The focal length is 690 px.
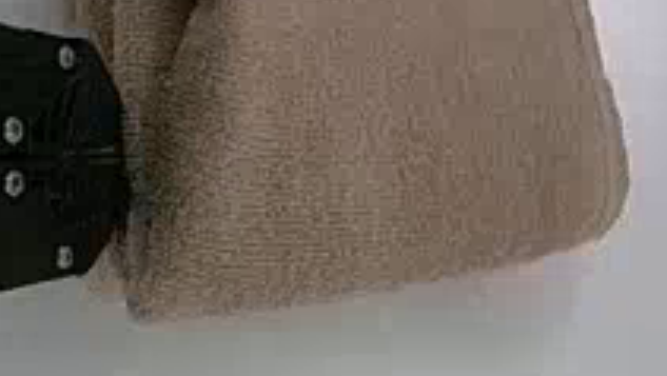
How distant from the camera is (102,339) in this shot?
219 mm

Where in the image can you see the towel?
(396, 77)

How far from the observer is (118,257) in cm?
21.6

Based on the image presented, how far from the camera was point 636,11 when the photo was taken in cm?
32.6

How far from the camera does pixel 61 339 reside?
0.703 feet

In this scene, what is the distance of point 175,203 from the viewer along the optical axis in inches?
7.99

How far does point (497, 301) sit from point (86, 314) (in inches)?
5.93

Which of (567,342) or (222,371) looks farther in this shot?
(567,342)

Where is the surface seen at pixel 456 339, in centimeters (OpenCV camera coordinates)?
(4.7, 5.7, 26.2)

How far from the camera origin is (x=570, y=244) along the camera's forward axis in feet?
0.89

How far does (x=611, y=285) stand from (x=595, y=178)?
0.05m

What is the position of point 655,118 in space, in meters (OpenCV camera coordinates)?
(0.154, -0.033, 0.318)

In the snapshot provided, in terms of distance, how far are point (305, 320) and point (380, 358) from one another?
0.104 feet

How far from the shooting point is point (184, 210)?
0.20 metres

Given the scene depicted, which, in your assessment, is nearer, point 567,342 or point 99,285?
point 99,285

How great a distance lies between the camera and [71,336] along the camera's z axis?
0.22 metres

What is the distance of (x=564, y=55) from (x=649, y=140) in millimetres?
72
